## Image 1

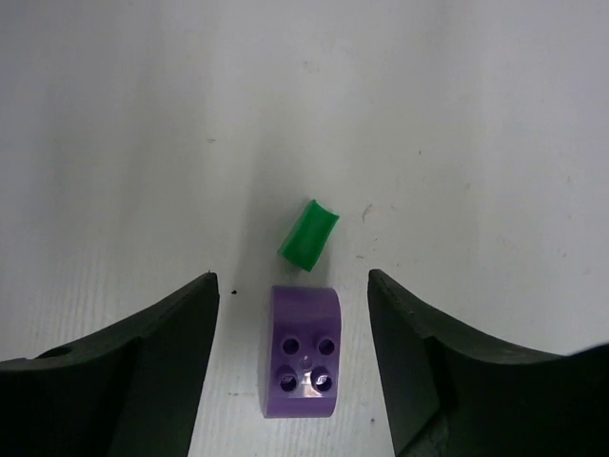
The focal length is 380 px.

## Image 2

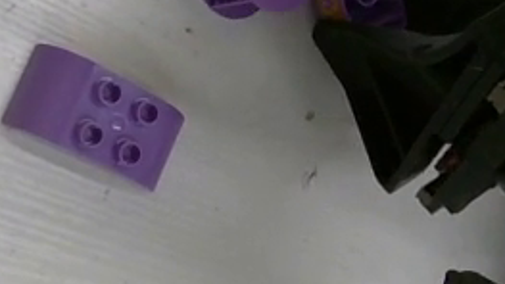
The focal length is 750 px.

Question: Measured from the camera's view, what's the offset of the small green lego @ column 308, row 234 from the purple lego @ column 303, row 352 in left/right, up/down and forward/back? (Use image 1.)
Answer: 0.003 m to the right, then 0.052 m up, then 0.010 m forward

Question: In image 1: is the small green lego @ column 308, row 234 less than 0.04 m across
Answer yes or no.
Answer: yes

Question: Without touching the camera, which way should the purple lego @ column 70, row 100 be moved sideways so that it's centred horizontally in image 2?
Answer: right

